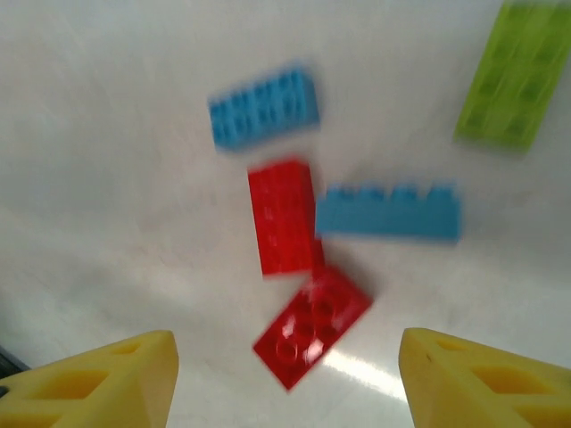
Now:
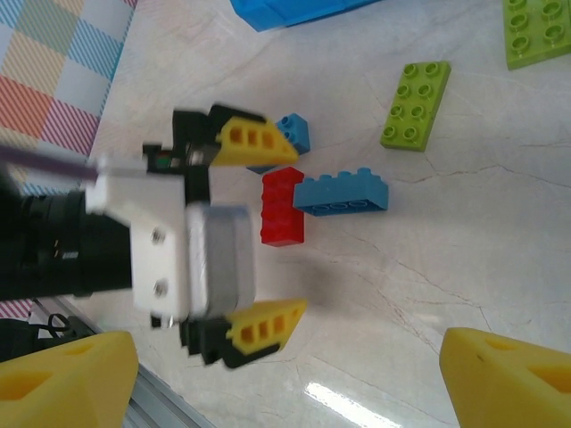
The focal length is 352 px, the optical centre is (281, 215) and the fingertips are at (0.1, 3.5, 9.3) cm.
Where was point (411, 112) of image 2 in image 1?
[520, 88]
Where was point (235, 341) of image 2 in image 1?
out of view
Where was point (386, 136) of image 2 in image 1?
[472, 128]
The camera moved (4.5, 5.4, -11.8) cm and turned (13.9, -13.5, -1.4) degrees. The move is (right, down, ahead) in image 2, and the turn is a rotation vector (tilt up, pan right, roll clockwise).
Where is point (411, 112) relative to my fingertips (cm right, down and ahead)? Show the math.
In image 1: (520, 88)
Lens distortion: small
Without the rotation = (520, 88) rotated by (-13.9, 13.5, 1.4) degrees = (648, 170)
Disparity in x = 648 - 411 = 237 px
Pixels from centre = 648 - 281 = 367 px
Depth = (focal length * move right - pixels from centre * move ahead) / disparity = (352 * 4.5 - 367 * (-11.8)) / 237 = (1584 - (-4330.6)) / 237 = 5914.6 / 237 = 25.0 cm
Right of the camera = (x - centre x) * depth / focal length = (411 - 281) * 25.0 / 352 = 9.2 cm
Down from the camera = (y - centre y) * depth / focal length = (112 - 215) * 25.0 / 352 = -7.3 cm
From the fingertips = (right, down, depth) - fingertips = (9.2, -7.3, 25.0) - (0.1, 3.5, 9.3) = (9.1, -10.8, 15.7) cm
Between the fingers? no
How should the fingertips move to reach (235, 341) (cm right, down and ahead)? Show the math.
In image 1: out of view, so can't triangulate
Depth by eye ≈ 19.3 cm
Right of the camera = (x - centre x) * depth / focal length = (235 - 281) * 19.3 / 352 = -2.5 cm
Down from the camera = (y - centre y) * depth / focal length = (341 - 215) * 19.3 / 352 = 6.9 cm
From the fingertips = (right, down, depth) - fingertips = (-2.5, 6.9, 19.3) - (0.1, 3.5, 9.3) = (-2.6, 3.4, 10.0) cm
Between the fingers? no
